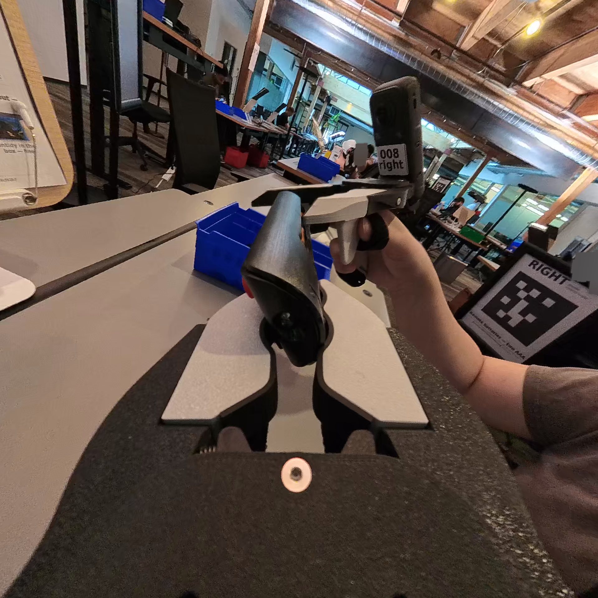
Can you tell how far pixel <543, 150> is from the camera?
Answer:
The camera is 188.3 in from pixel <543, 150>.
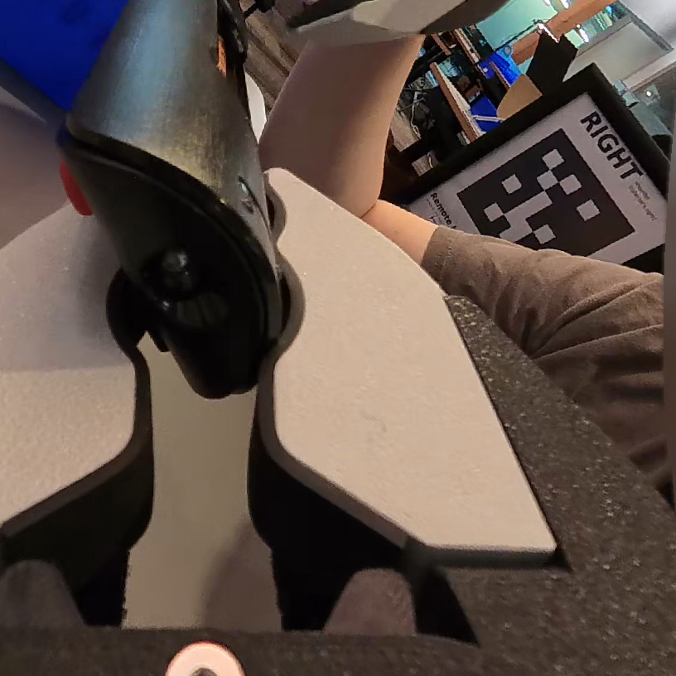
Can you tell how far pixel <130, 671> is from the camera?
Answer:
The camera is 2.1 in from pixel <130, 671>.
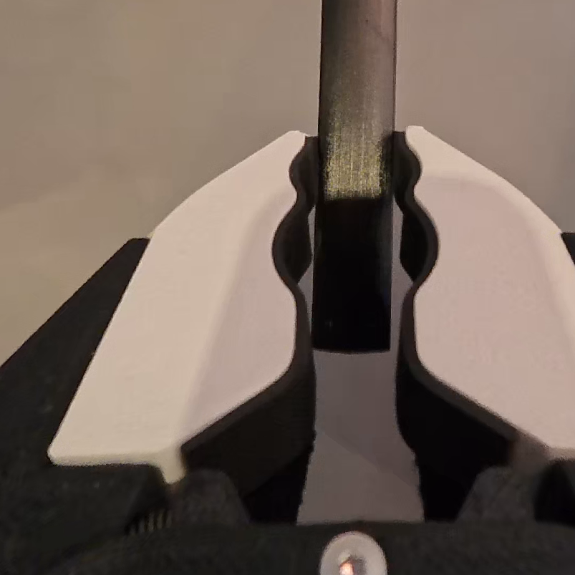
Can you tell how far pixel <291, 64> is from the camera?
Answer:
The camera is 9.7 in from pixel <291, 64>.
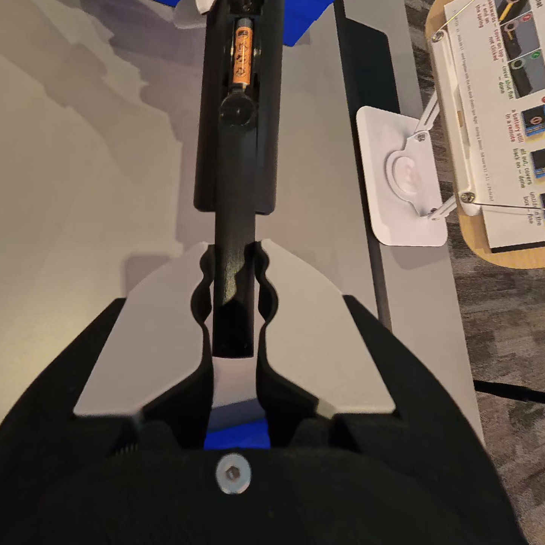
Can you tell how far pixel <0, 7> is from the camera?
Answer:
The camera is 10.2 in from pixel <0, 7>.
